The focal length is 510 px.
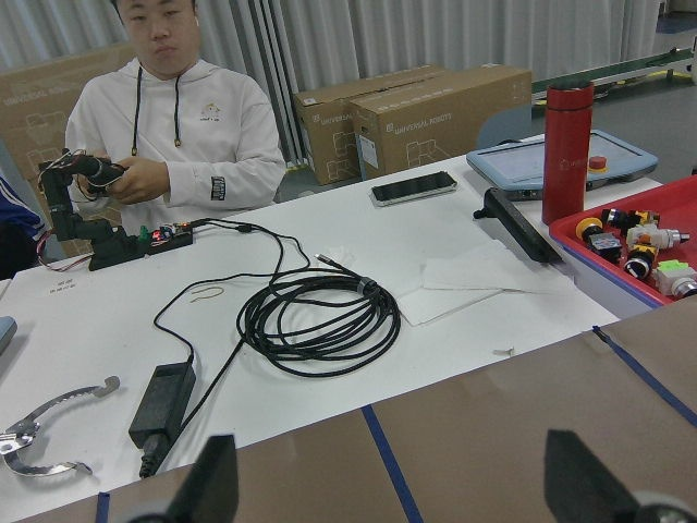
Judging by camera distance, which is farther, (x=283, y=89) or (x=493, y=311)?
(x=283, y=89)

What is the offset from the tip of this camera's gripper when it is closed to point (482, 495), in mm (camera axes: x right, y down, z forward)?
(88, 118, 220)

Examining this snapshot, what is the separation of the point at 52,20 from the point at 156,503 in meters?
2.974

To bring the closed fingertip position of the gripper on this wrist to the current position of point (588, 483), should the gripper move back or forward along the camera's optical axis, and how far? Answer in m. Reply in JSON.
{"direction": "back", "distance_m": 0.042}

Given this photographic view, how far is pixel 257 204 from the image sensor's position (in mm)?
1305

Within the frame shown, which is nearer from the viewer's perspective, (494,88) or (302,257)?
(302,257)

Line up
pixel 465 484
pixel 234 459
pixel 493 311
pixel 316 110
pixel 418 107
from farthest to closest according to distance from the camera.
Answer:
pixel 316 110 > pixel 418 107 > pixel 493 311 > pixel 465 484 > pixel 234 459

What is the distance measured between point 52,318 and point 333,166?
2.283m

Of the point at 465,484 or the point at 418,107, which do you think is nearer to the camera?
the point at 465,484

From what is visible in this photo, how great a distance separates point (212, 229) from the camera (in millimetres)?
1031

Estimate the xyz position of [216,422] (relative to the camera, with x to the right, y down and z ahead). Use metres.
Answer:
(-0.156, 0.187, 0.589)

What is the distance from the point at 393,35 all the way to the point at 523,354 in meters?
3.074

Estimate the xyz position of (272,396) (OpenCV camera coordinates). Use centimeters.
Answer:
(-9.4, 16.2, 61.1)

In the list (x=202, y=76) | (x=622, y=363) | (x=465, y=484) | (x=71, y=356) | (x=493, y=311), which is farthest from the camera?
(x=202, y=76)

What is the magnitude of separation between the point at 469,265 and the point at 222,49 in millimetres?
2665

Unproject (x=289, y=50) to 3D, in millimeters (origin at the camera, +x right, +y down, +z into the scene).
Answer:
(-367, -1254, 3012)

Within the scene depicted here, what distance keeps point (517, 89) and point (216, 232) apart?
2.211 meters

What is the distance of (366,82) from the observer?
3075 mm

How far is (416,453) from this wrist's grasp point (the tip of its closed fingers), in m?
0.283

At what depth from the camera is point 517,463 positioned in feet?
1.307

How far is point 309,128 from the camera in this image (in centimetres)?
285.1

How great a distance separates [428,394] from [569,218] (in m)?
0.442

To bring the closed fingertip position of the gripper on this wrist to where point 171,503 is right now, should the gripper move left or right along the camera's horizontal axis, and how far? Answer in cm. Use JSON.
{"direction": "left", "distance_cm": 5.1}

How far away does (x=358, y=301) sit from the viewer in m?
0.649

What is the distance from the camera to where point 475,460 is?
1.332ft

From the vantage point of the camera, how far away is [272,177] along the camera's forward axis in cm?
132.0

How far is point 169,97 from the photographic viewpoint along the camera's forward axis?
4.134 feet
